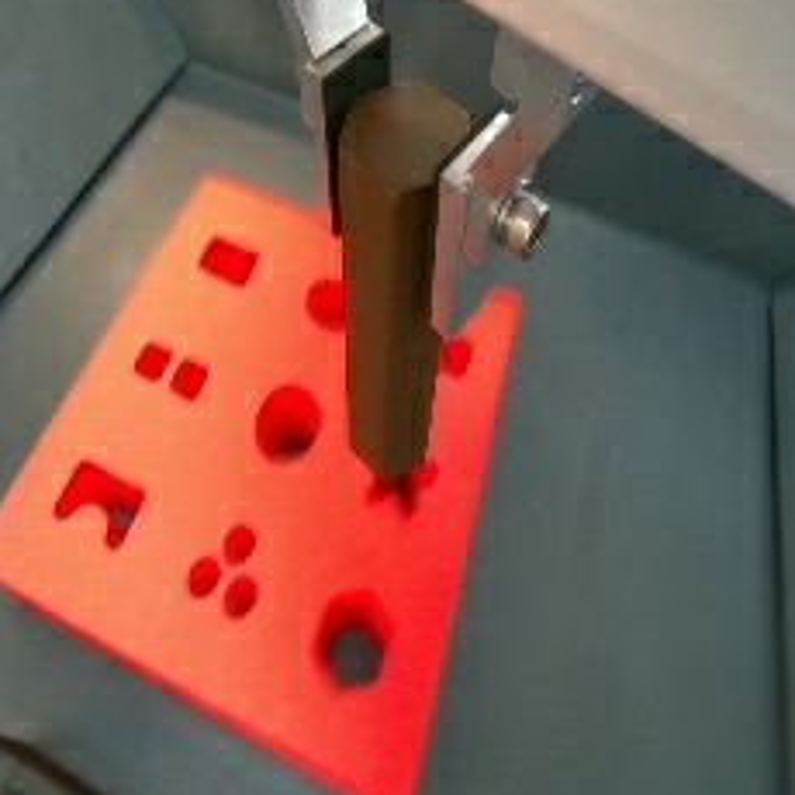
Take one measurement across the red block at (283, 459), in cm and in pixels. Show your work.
True size ≈ 22.6 cm
Opposite edges: (99, 351), (462, 565)
Size in pixels = √((462 - 99)² + (565 - 351)²) = 421 px
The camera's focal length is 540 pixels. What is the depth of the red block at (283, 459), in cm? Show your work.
Depth = focal length × true size / size in pixels = 540 × 22.6 / 421 = 29.0 cm
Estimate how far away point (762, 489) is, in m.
0.35
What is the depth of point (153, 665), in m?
0.25
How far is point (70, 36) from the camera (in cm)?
43.9
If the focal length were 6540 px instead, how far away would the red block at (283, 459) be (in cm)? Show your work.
Depth = focal length × true size / size in pixels = 6540 × 22.6 / 421 = 351.1 cm
